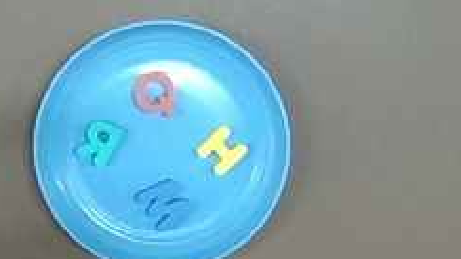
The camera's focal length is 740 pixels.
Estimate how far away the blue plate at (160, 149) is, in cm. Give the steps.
Physical size: about 19.7 cm
Edge pixels: (35, 147), (290, 147)
Size in pixels = 290 - 35 = 255 px
Depth = focal length * physical size / size in pixels = 740 * 19.7 / 255 = 57.2 cm
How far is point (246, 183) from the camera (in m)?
0.59
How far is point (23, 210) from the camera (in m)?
0.59
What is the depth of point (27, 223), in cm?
59.4
